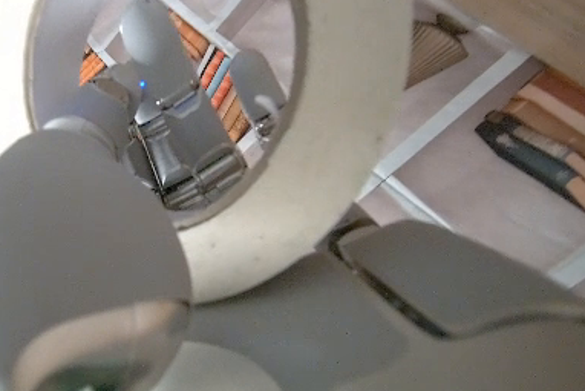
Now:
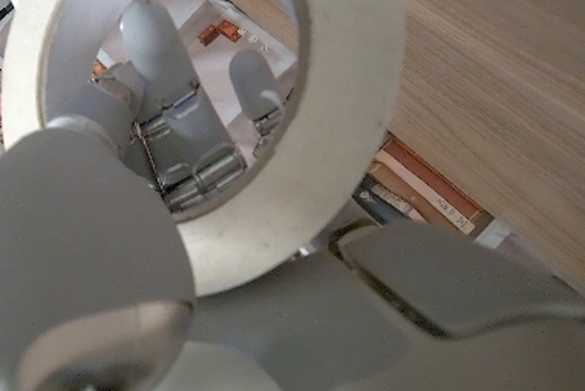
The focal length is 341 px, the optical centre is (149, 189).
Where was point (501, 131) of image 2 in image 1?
out of view
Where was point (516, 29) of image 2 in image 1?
out of view
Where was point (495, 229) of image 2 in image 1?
out of view
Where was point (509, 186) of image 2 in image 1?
out of view
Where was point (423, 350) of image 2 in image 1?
on the gripper
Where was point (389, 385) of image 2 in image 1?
on the gripper
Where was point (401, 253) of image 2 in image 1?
on the gripper
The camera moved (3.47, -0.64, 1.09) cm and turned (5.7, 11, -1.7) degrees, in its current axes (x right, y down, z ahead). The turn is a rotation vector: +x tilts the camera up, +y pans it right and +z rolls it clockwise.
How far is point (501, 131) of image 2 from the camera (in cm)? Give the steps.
Same point in image 1: out of view, so can't triangulate
Depth by eye ≈ 31.8 cm
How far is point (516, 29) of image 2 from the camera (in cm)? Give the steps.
Same point in image 1: out of view, so can't triangulate
Depth by eye ≈ 25.6 cm
